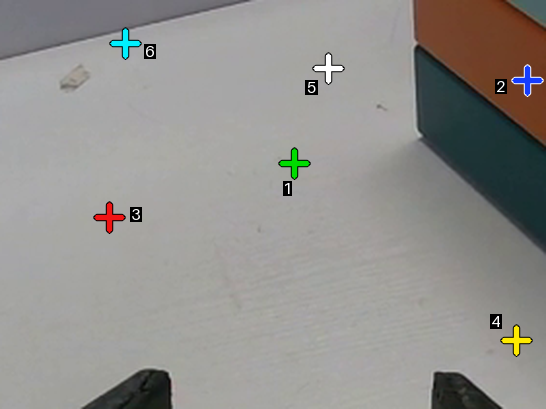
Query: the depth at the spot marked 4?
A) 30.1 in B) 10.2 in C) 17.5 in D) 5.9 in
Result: C
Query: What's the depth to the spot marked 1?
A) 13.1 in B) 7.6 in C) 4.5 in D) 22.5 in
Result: D
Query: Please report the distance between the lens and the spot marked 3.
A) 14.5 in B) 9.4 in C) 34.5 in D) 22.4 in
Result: D
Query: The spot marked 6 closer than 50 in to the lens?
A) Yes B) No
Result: A
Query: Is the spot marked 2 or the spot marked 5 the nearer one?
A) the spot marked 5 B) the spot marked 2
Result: B
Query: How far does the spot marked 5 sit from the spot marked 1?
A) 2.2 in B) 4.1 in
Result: B
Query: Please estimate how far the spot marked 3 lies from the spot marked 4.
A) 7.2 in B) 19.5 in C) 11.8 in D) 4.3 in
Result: C
